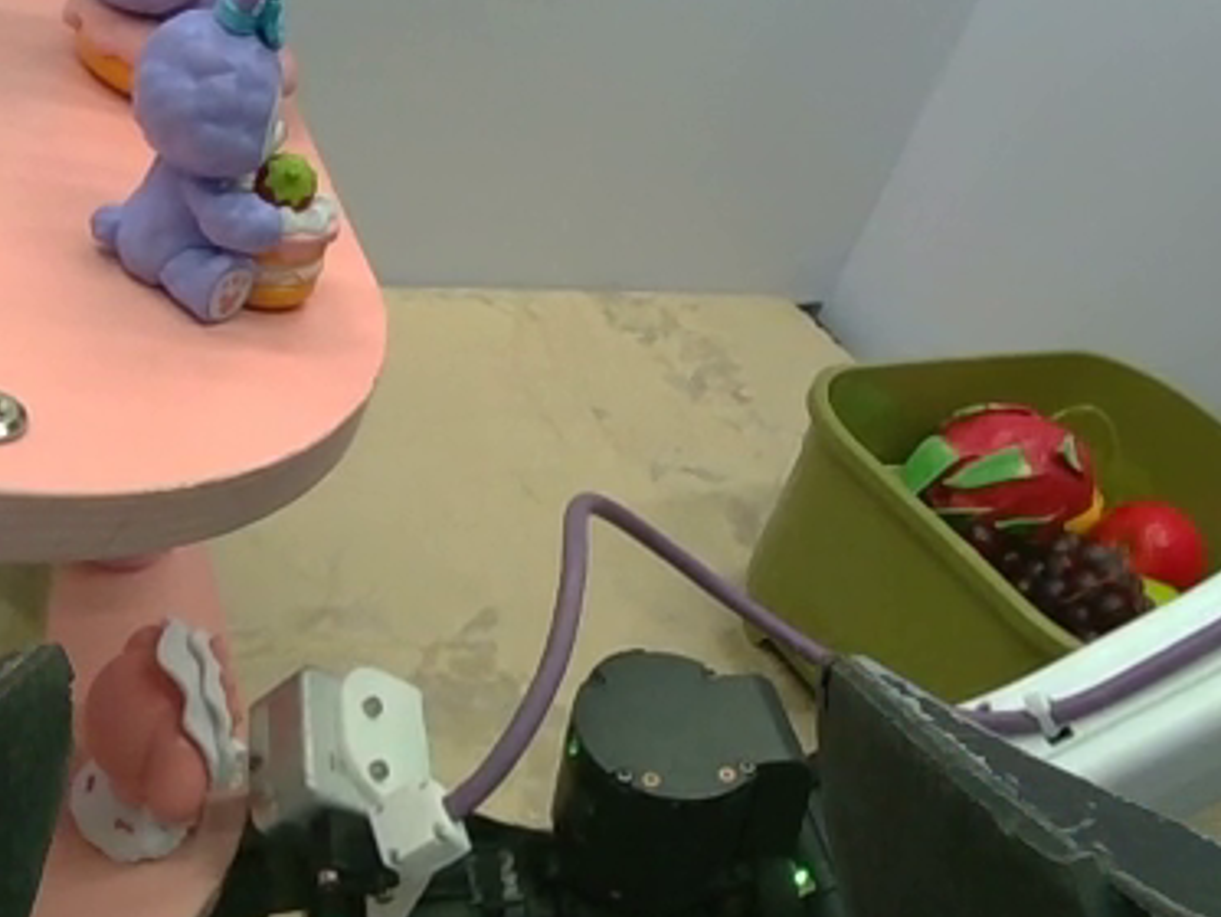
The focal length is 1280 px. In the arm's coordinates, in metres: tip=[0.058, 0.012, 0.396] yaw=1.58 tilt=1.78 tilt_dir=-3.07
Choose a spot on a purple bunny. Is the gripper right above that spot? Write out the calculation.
Purple bunny: at (194, 227)
Where the gripper would land: (364, 874)
Error right in the image ≈ -0.050 m
Error up in the image ≈ 0.131 m
Image right, in the arm's axes = (cos(yaw), sin(yaw)) = (cos(1.58), sin(1.58)) = (-0.009, 1.000)
Image up, in the arm's axes = (-sin(yaw), cos(yaw)) = (-1.000, -0.009)
Move = error right * image right + error up * image up = -0.050 * (-0.009, 1.000) + 0.131 * (-1.000, -0.009) = (-0.131, -0.051) m
Target = tip + move = (0.058, 0.012) + (-0.131, -0.051) = (-0.073, -0.039) m
Distance to move = sqrt((-0.131)^2 + (-0.051)^2) = 0.141 m
Lined up (within 0.02 m)? 0.141 >= 0.02, so no
